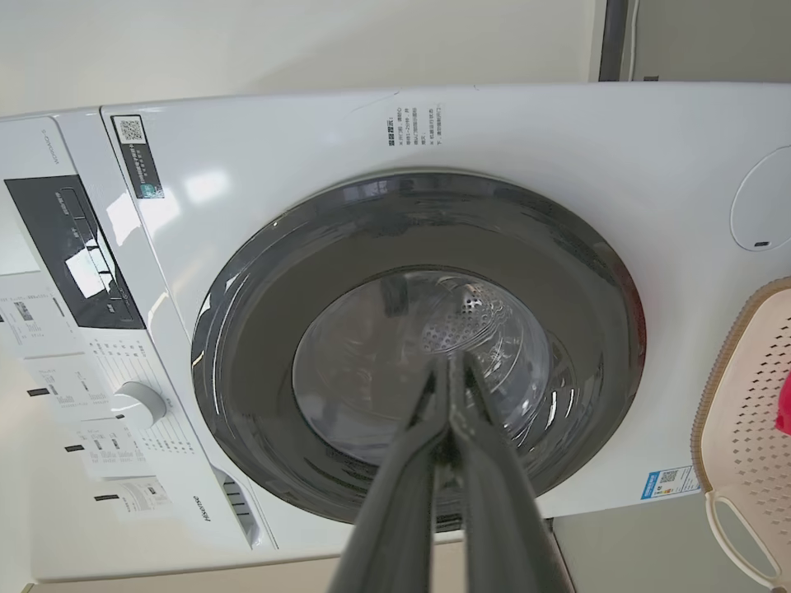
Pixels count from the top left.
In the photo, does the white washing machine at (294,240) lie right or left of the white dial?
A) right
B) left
A

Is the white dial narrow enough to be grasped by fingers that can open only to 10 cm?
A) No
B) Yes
B

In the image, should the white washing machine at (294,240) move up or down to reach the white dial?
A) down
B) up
A

